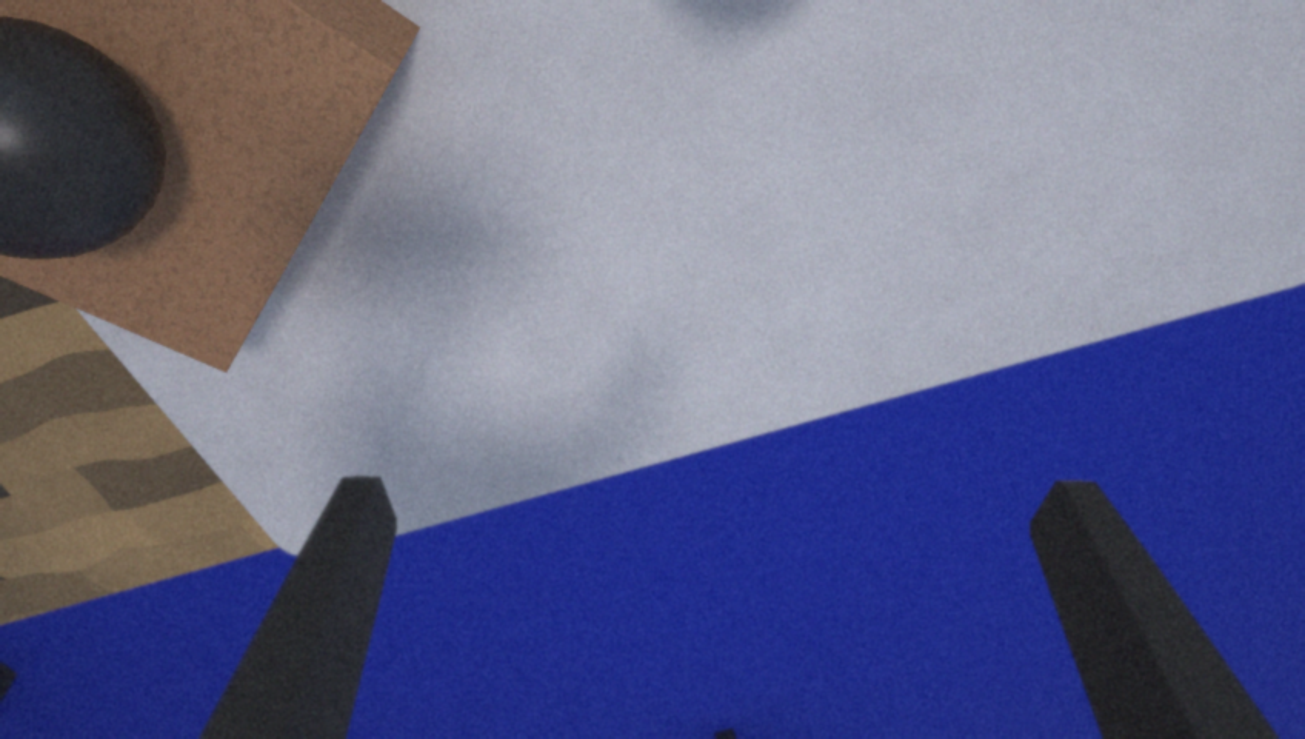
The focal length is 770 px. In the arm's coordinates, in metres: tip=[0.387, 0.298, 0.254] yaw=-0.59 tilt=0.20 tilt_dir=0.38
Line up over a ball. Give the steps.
Ball: at (71, 145)
Going straight down, the gripper lands at: (610, 82)
Gap right in the image ~ -0.127 m
Gap up in the image ~ 0.016 m (as if seen from straight overhead; perspective puts the point's pixel below the landing spot)
Image right, in the arm's axes = (cos(yaw), sin(yaw)) = (cos(-0.59), sin(-0.59)) = (0.831, -0.556)
Image up, in the arm's axes = (-sin(yaw), cos(yaw)) = (0.556, 0.831)
Move = gap right * image right + gap up * image up = -0.127 * (0.831, -0.556) + 0.016 * (0.556, 0.831) = (-0.097, 0.084) m
New position = tip + move = (0.387, 0.298) + (-0.097, 0.084) = (0.290, 0.382) m
Length of the move = sqrt((-0.097)**2 + 0.084**2) = 0.128 m
Already lined up (within 0.02 m)? 0.128 >= 0.02, so no
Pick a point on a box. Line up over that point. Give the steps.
Box: at (231, 153)
Going straight down, the gripper lands at: (610, 82)
Gap right in the image ~ -0.114 m
Gap up in the image ~ -0.003 m
Image right, in the arm's axes = (cos(yaw), sin(yaw)) = (cos(-0.59), sin(-0.59)) = (0.831, -0.556)
Image up, in the arm's axes = (-sin(yaw), cos(yaw)) = (0.556, 0.831)
Move = gap right * image right + gap up * image up = -0.114 * (0.831, -0.556) + (-0.003) * (0.556, 0.831) = (-0.096, 0.061) m
New position = tip + move = (0.387, 0.298) + (-0.096, 0.061) = (0.291, 0.359) m
Length of the move = sqrt((-0.096)**2 + 0.061**2) = 0.114 m
Already lined up (within 0.02 m)? 0.114 >= 0.02, so no
